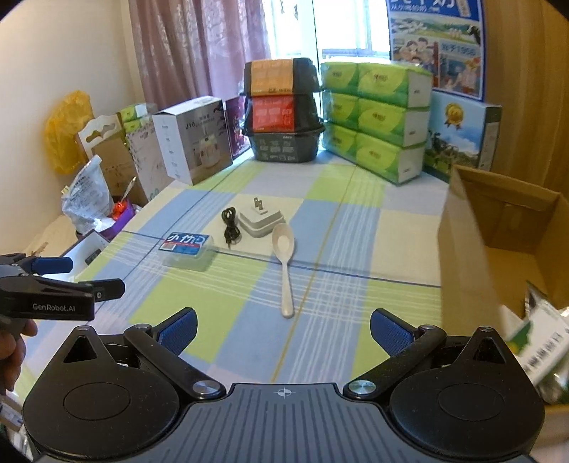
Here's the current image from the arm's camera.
Ranking the surface at 450,167 and the surface at 132,46 by depth, the farther comes out as the surface at 132,46.
The range offset of the surface at 102,202 beyond the surface at 292,328 is 73 centimeters.
The range from the camera to the surface at 260,244 is 42 centimeters.
The distance between the lens and the surface at 402,156 is 48 centimeters.
The distance between the lens and the surface at 289,60 is 49 centimeters.
The surface at 132,46 and the surface at 289,60 are 182 centimeters apart.
